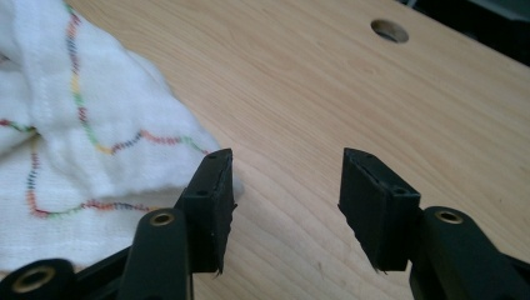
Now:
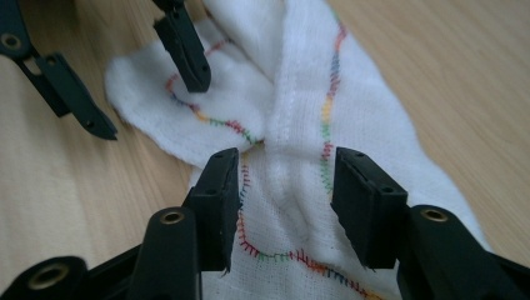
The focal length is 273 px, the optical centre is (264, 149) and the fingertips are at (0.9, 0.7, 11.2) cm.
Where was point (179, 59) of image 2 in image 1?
out of view
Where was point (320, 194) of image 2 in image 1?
[86, 147]
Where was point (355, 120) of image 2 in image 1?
[99, 83]
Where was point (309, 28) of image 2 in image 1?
[40, 23]
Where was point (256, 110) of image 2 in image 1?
[22, 104]
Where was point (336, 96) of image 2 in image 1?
[80, 70]
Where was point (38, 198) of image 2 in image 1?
out of view
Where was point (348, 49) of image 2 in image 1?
[83, 31]
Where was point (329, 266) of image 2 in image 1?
[117, 201]
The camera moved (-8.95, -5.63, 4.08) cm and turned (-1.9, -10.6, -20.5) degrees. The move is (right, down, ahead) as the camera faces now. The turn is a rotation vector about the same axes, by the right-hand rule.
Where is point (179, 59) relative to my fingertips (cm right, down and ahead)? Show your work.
Match in image 1: out of view, so can't triangulate
Estimated depth ≈ 14.4 cm
Right of the camera = (x - centre x) · depth / focal length = (179 - 264) · 14.4 / 273 = -4.5 cm
Down from the camera = (y - centre y) · depth / focal length = (59 - 149) · 14.4 / 273 = -4.7 cm
From the fingertips = (right, down, depth) - fingertips = (-4.5, -4.7, 14.4) - (0.9, 0.7, 11.2) = (-5.4, -5.4, 3.2) cm
Between the fingers? no
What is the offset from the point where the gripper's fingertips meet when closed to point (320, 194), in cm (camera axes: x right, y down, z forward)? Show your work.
Match in image 1: (86, 147)
Lens distortion: small
Without the rotation = (86, 147) rotated by (1.9, 10.6, 20.5) degrees = (161, 90)
Shift in x = 161 - 320 = -159 px
Pixels from centre = 161 - 264 = -103 px
Depth = (focal length · move right - pixels from centre · move ahead) / shift = (273 · (-8.95) - (-103) · 4.08) / (-159) = (-2443.35 - (-420.24)) / (-159) = -2023.11 / (-159) = 12.7 cm
Right of the camera = (x - centre x) · depth / focal length = (320 - 264) · 12.7 / 273 = 2.6 cm
Down from the camera = (y - centre y) · depth / focal length = (194 - 149) · 12.7 / 273 = 2.1 cm
From the fingertips = (right, down, depth) - fingertips = (2.6, 2.1, 12.7) - (0.9, 0.7, 11.2) = (1.7, 1.4, 1.5) cm
Between the fingers? maybe
